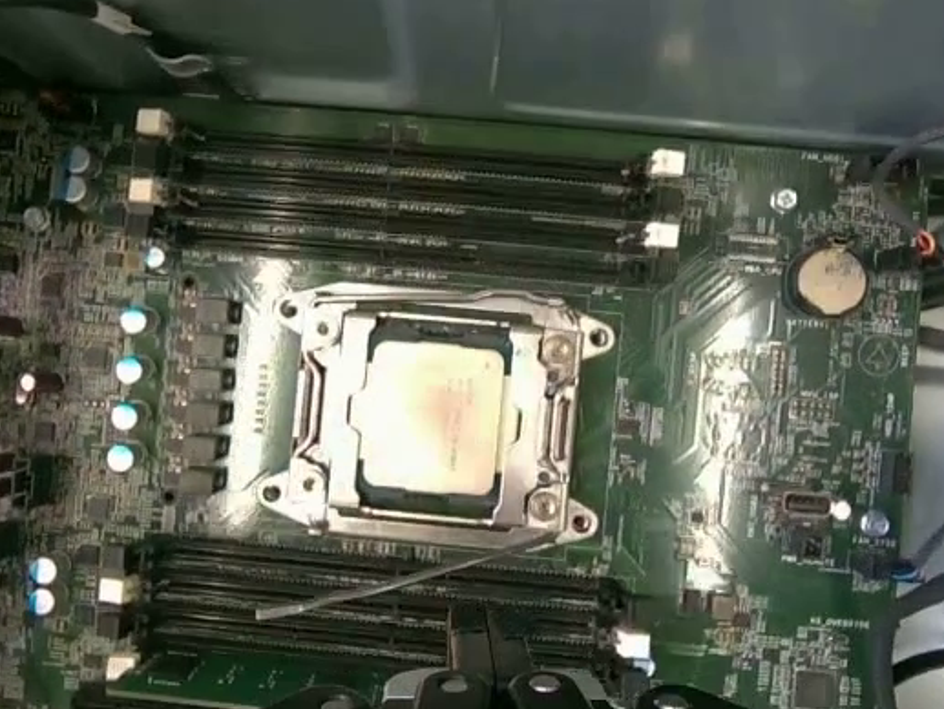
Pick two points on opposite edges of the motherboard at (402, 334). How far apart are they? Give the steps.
True size ≈ 17.5 cm
Opposite edges: (381, 694), (416, 117)
Apparent size = √((416 - 381)² + (694 - 117)²) = 578 px
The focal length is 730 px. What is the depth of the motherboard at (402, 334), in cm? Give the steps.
Distance from the camera = focal length × true size / apparent size = 730 × 17.5 / 578 = 22.1 cm
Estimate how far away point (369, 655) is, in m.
0.219
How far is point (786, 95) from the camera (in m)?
0.191
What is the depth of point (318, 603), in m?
0.216
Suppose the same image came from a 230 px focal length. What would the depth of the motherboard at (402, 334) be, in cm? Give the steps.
Distance from the camera = focal length × true size / apparent size = 230 × 17.5 / 578 = 7.0 cm
